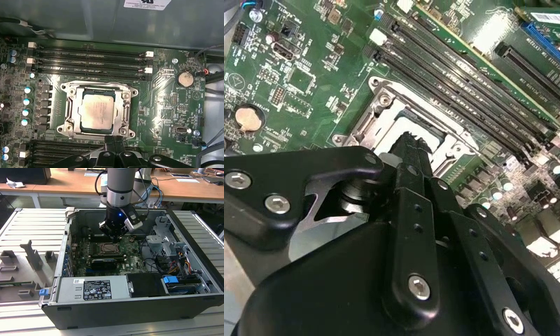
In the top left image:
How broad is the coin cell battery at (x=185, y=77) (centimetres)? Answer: 2.3cm
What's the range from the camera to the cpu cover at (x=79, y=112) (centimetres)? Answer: 21.7cm
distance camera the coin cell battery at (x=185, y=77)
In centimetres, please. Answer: 22.2cm
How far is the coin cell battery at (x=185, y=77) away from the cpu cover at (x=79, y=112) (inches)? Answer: 5.8in
